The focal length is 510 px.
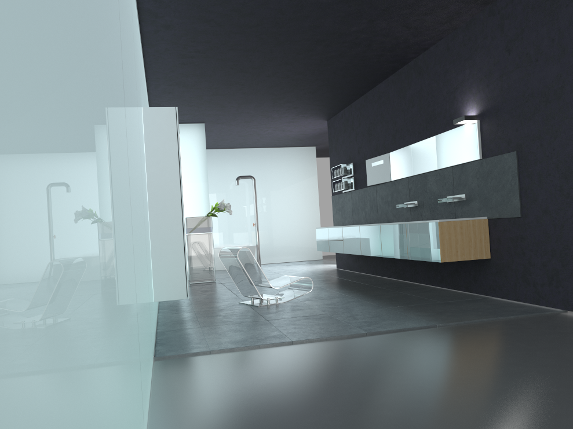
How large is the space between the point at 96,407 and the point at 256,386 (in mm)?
2681

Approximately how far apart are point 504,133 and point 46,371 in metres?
6.65

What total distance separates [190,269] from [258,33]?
6022 mm

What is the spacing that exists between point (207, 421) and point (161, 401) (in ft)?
1.87

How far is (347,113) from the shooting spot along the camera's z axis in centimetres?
1178

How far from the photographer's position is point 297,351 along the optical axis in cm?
460

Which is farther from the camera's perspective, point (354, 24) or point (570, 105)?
point (354, 24)

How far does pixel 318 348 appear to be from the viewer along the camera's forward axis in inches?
184

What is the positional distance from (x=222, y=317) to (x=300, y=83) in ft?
16.3

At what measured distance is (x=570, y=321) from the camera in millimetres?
5148

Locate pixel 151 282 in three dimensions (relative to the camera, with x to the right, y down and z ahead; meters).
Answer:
(-1.42, 0.72, 5.41)

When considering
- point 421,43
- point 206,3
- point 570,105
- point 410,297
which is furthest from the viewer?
point 421,43

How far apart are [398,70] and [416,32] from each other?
1.80m

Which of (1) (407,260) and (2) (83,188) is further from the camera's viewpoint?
(1) (407,260)

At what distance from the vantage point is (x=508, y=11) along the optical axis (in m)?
6.28

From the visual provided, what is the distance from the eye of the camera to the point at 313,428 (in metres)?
2.82

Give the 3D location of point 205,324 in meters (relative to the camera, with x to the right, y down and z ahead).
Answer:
(-0.97, 1.33, 6.17)

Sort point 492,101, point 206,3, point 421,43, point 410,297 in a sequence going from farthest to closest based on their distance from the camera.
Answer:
1. point 421,43
2. point 410,297
3. point 492,101
4. point 206,3

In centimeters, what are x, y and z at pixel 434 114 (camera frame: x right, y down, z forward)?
(232, -157, 807)

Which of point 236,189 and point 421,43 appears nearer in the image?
point 421,43

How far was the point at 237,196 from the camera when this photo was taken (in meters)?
16.4

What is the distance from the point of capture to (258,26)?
6829 millimetres

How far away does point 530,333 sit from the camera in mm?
4730
